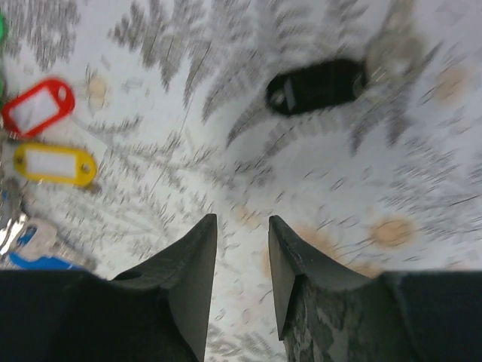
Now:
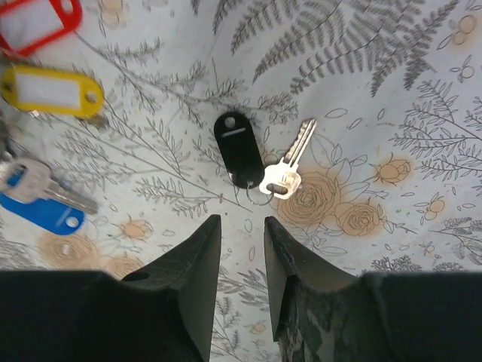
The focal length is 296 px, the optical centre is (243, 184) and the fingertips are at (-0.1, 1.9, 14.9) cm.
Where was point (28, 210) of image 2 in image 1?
[33, 268]
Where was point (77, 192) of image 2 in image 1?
[79, 250]
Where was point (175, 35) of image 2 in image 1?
[150, 110]
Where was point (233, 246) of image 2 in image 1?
[226, 307]
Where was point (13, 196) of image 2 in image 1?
[21, 254]
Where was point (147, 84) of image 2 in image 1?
[131, 154]
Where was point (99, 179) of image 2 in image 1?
[97, 239]
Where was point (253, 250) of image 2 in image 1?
[247, 312]
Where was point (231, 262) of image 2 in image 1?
[226, 323]
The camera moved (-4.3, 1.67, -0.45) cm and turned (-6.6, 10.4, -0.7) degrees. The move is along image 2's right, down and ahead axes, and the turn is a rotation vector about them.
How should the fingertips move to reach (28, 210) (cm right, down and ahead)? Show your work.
Same point in image 1: (33, 268)
Lens distortion: small
Corrected for the turn = (33, 268) rotated by (6.6, -10.4, 0.7) degrees = (-54, 240)
Parallax in x = -54 − 28 = -82 px
Pixels from centre = -54 − 243 = -297 px
Depth = (focal length × move right − pixels from centre × move ahead) ÷ parallax = (296 × (-4.3) − (-297) × (-0.45)) ÷ (-82) = (-1272.8 − 133.65) ÷ (-82) = -1406.45 ÷ (-82) = 17.2 cm
Right of the camera ≈ -12.7 cm
Down from the camera ≈ 1.5 cm
Offset = (right, down, depth) − fingertips = (-12.7, 1.5, 17.2) − (-0.1, 1.9, 14.9) = (-12.6, -0.4, 2.3) cm
Between the fingers? no
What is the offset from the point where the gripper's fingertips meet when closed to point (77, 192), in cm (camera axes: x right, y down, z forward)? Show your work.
Same point in image 1: (79, 250)
Lens distortion: small
Corrected for the turn = (79, 250) rotated by (6.6, -10.4, 0.7) degrees = (4, 218)
Parallax in x = 4 − 77 = -73 px
Pixels from centre = 4 − 243 = -239 px
Depth = (focal length × move right − pixels from centre × move ahead) ÷ parallax = (296 × (-4.3) − (-239) × (-0.45)) ÷ (-73) = (-1272.8 − 107.55) ÷ (-73) = -1380.35 ÷ (-73) = 18.9 cm
Right of the camera ≈ -10.8 cm
Down from the camera ≈ 0.5 cm
Offset = (right, down, depth) − fingertips = (-10.8, 0.5, 18.9) − (-0.1, 1.9, 14.9) = (-10.7, -1.4, 4.0) cm
Between the fingers? no
